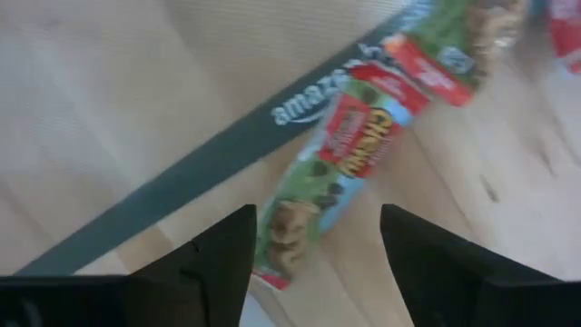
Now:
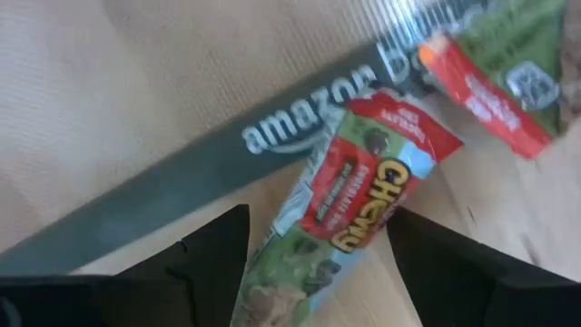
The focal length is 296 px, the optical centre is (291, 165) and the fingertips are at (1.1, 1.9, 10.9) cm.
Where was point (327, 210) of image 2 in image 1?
[336, 142]
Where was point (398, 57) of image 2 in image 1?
[375, 50]
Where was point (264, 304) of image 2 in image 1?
[291, 216]
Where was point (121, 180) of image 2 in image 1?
[185, 153]
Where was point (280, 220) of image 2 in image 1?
[302, 155]
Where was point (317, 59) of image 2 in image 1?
[320, 57]
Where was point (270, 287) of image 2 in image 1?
[294, 202]
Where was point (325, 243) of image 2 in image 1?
[333, 169]
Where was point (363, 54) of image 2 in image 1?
[350, 52]
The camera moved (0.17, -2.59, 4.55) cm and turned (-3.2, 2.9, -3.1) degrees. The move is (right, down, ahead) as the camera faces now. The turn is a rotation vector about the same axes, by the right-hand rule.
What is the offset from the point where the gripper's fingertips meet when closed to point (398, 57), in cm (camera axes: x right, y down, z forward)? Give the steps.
In image 1: (375, 50)
Lens distortion: small
With the camera's turn undone = (375, 50) rotated by (3.2, -2.9, 3.1) degrees = (367, 37)
Shift in x = 367 - 398 = -31 px
Pixels from centre = 367 - 291 = 76 px
Depth = (focal length × move right - pixels from centre × move ahead) / shift = (296 × 0.17 - 76 × 4.55) / (-31) = (50.32 - 345.8) / (-31) = -295.48 / (-31) = 9.5 cm
Right of the camera = (x - centre x) × depth / focal length = (398 - 291) × 9.5 / 296 = 3.4 cm
Down from the camera = (y - centre y) × depth / focal length = (57 - 165) × 9.5 / 296 = -3.5 cm
From the fingertips = (right, down, depth) - fingertips = (3.4, -3.5, 9.5) - (1.1, 1.9, 10.9) = (2.3, -5.4, -1.4) cm
Between the fingers? no
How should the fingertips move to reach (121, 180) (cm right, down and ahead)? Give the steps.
In image 1: (185, 153)
Lens distortion: small
With the camera's turn undone = (185, 153) rotated by (3.2, -2.9, 3.1) degrees = (169, 130)
Shift in y = 130 - 180 = -50 px
Pixels from centre = 130 - 165 = -35 px
Depth = (focal length × move down - pixels from centre × move ahead) / shift = (296 × (-2.59) - (-35) × 4.55) / (-50) = (-766.64 - (-159.25)) / (-50) = -607.39 / (-50) = 12.1 cm
Right of the camera = (x - centre x) × depth / focal length = (121 - 291) × 12.1 / 296 = -6.9 cm
Down from the camera = (y - centre y) × depth / focal length = (180 - 165) × 12.1 / 296 = 0.6 cm
From the fingertips = (right, down, depth) - fingertips = (-6.9, 0.6, 12.1) - (1.1, 1.9, 10.9) = (-8.0, -1.3, 1.2) cm
Between the fingers? no
